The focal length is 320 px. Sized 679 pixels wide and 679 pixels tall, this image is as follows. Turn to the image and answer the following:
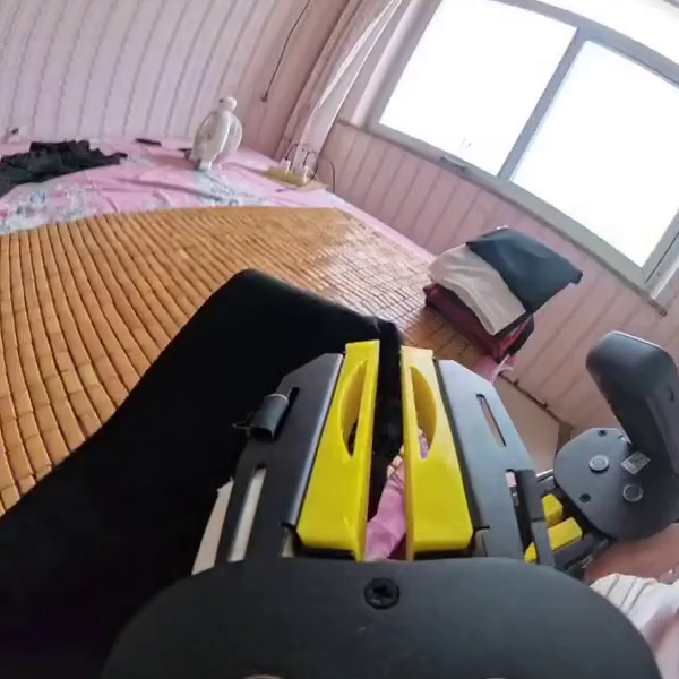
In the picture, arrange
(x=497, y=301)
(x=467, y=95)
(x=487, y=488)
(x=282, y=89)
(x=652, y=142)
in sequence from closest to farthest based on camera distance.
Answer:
(x=487, y=488) → (x=497, y=301) → (x=652, y=142) → (x=467, y=95) → (x=282, y=89)

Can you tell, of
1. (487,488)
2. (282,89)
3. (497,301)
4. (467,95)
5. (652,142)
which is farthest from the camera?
(282,89)

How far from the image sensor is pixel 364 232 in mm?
1353

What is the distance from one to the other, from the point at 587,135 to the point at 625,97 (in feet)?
1.290

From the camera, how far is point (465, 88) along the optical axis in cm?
171.9

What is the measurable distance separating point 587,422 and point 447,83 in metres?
2.637

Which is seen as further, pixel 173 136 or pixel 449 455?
pixel 173 136

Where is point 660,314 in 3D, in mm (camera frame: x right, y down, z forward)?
(1867, -162, 1249)

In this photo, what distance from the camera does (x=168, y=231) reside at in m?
0.781

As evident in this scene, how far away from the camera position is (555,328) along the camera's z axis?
5.659 feet

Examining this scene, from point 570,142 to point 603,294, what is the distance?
3.284 ft

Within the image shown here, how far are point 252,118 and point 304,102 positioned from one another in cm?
43.7

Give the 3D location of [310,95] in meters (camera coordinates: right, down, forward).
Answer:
(-0.303, -1.912, 2.111)

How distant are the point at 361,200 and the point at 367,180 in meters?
0.160

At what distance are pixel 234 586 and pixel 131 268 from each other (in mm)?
733

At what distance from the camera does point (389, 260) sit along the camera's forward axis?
3.825 feet

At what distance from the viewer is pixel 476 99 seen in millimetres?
1698

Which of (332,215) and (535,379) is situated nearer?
(332,215)

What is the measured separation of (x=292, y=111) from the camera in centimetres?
221.7

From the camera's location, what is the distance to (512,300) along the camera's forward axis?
0.757 m

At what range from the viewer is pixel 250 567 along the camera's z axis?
0.051 m

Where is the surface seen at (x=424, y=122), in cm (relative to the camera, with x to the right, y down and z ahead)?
(57.1, -160.6, 198.2)

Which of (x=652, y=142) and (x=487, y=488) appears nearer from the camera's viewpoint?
(x=487, y=488)
